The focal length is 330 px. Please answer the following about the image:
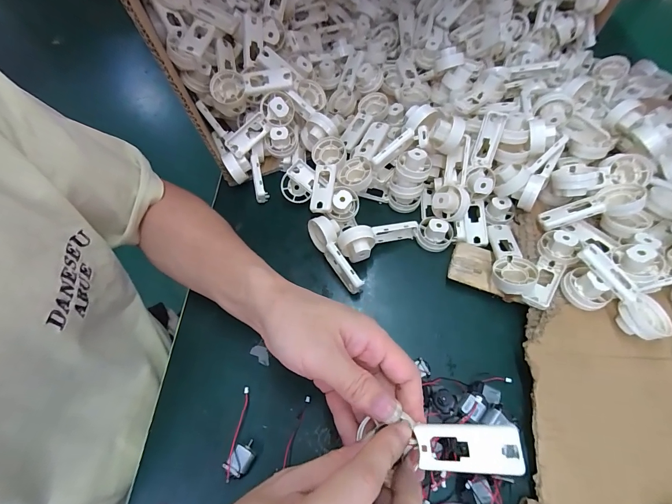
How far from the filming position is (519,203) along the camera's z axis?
1.206 ft

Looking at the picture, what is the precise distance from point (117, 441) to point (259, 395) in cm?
12.7

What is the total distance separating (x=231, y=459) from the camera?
27.3cm

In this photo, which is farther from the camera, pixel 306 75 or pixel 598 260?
pixel 306 75

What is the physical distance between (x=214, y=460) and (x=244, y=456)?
0.03 meters

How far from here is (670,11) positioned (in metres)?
0.76

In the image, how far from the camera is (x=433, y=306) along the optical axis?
0.36 meters

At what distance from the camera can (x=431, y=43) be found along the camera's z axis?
459 millimetres

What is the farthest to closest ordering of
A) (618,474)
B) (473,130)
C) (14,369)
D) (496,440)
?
1. (473,130)
2. (618,474)
3. (14,369)
4. (496,440)

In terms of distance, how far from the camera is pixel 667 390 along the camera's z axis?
28.2 centimetres

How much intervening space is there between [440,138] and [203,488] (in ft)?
1.32

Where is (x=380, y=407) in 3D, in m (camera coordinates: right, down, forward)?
(0.027, 0.095, 0.204)

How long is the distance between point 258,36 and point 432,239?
31.6cm

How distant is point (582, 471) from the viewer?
257mm

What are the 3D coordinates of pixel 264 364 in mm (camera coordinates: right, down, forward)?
(-69, 109, 320)

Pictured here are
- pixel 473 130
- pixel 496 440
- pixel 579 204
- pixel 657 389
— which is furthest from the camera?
pixel 473 130

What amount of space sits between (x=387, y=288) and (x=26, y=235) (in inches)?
11.94

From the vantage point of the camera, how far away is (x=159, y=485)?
27.9cm

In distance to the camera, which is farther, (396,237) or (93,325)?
(396,237)

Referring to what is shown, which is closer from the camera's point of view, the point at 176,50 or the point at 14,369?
the point at 14,369

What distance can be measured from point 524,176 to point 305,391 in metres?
0.32

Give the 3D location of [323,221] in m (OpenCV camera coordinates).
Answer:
(-0.014, -0.034, 0.364)

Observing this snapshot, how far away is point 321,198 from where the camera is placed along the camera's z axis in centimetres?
36.8
